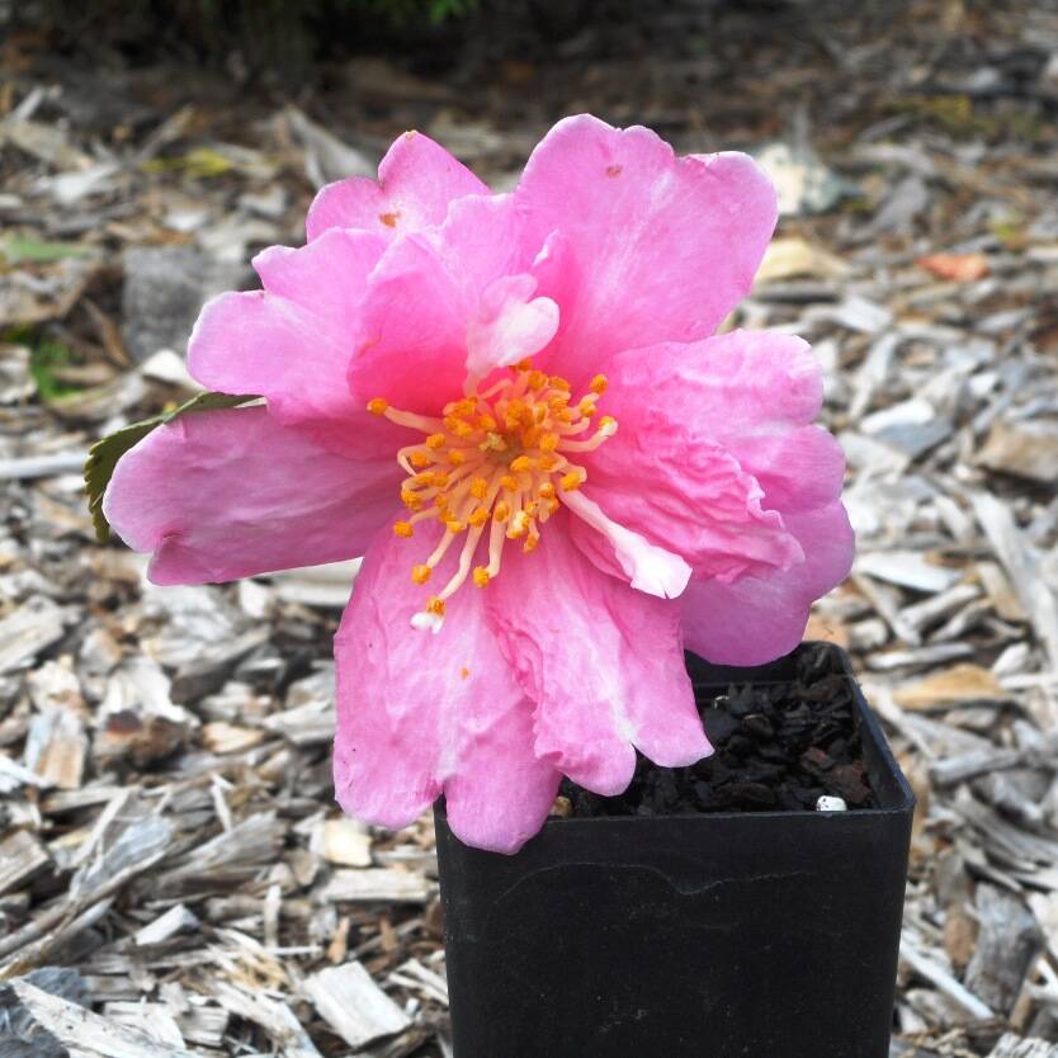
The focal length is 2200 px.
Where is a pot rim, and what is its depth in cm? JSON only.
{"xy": [875, 742], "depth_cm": 31.6}
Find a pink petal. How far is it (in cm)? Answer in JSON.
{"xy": [431, 709], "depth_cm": 29.7}
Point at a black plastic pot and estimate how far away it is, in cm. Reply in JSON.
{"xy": [684, 926], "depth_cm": 30.2}
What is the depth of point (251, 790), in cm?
43.3
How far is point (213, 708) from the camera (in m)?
0.46
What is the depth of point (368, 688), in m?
0.30
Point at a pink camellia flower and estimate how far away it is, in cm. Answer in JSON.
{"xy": [510, 466], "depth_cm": 30.0}
